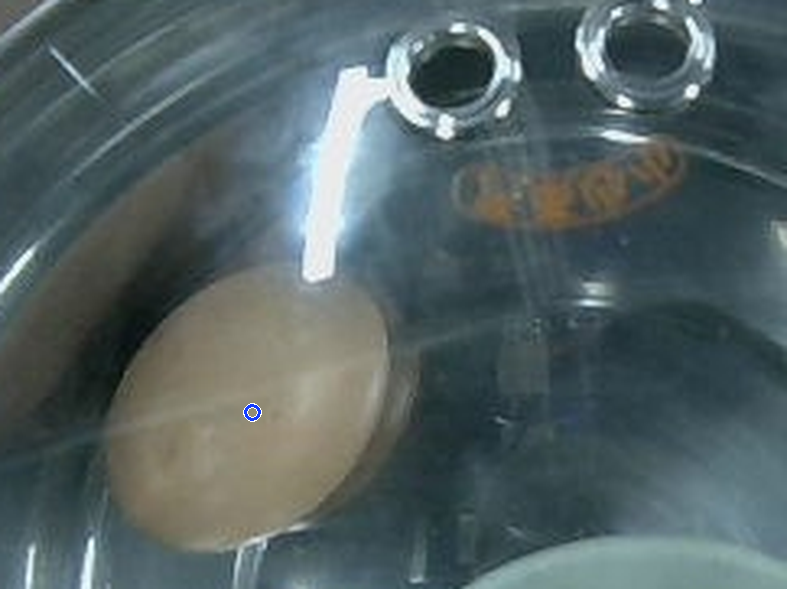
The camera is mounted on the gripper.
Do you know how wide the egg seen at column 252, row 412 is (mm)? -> roughly 55 mm
